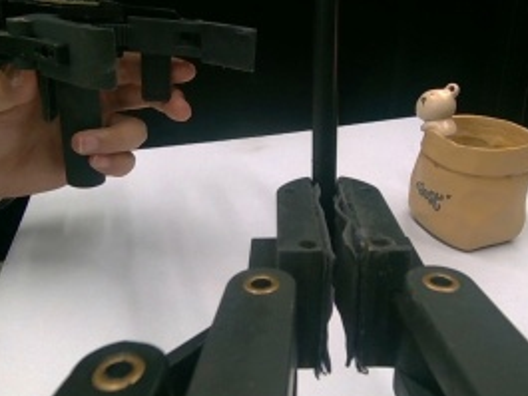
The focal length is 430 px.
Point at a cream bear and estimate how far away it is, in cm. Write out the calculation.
Location: (437, 100)
Endpoints: (435, 129), (439, 90)
Size in the image = √((439 - 435)² + (129 - 90)²) = 39 px
Real size ≈ 2.7 cm
Depth = focal length × real size / size in the image = 430 × 2.7 / 39 = 29.8 cm
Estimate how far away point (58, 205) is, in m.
0.371
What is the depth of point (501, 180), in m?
0.277
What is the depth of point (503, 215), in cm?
29.0
